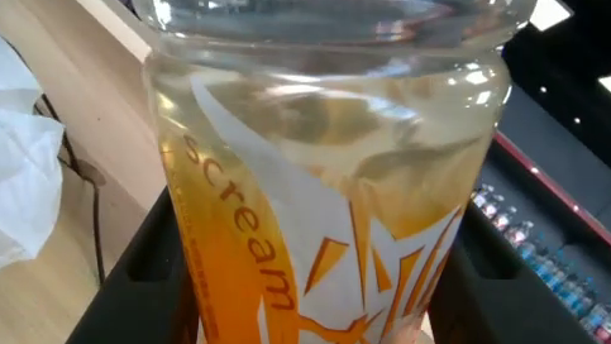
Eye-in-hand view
> How far is the point at [323, 205] from the point at [553, 314]? Use centimetres.
4.5 centimetres
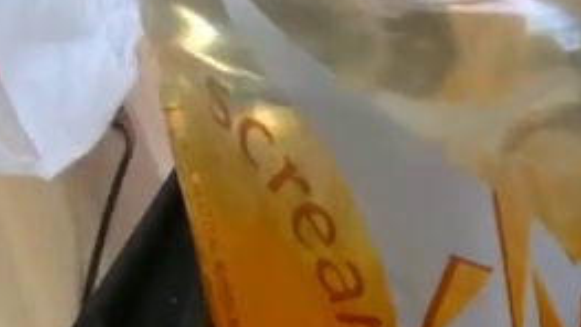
> How far is the point at [219, 85] from the point at [467, 109]? Use centimetres.
2.3 centimetres
